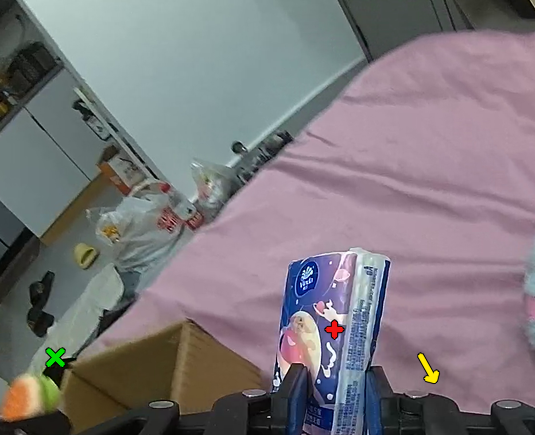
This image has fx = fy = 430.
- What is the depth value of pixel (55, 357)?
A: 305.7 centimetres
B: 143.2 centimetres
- B
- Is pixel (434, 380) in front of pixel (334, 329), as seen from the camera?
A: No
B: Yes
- A
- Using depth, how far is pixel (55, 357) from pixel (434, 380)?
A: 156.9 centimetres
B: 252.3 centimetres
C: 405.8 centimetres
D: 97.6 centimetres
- A
